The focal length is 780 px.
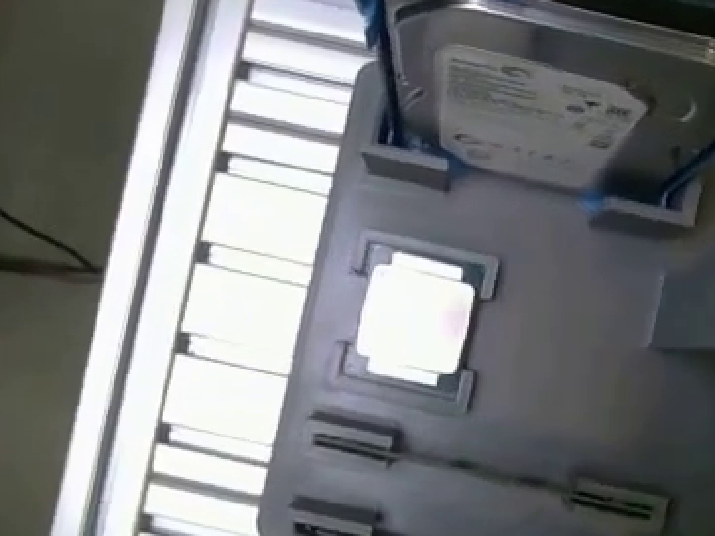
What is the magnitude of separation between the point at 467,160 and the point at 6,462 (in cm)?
115.9

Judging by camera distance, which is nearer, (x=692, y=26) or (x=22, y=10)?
(x=692, y=26)

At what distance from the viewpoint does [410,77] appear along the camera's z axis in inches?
9.35

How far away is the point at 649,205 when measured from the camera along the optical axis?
301 millimetres

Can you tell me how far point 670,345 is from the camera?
0.926ft

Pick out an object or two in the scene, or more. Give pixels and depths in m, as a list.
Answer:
- grey holder (595,383): 0.310 m
- square processor (414,322): 0.307 m
- ram (489,475): 0.307 m

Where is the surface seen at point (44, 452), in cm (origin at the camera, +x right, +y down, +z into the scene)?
(-48.6, 28.9, 123.4)

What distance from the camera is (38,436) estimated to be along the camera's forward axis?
1238 mm

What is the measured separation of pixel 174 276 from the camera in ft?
1.13

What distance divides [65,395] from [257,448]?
1.00m

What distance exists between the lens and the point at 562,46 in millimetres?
190

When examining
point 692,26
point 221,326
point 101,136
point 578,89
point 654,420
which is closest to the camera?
point 692,26

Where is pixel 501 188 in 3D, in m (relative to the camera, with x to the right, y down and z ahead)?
(0.060, -0.033, 0.322)

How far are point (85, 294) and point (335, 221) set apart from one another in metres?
1.00

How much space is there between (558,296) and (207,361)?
0.498 feet

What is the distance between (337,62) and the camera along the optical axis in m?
0.35

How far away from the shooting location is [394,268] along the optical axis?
0.31m

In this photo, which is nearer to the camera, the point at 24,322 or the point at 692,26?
the point at 692,26
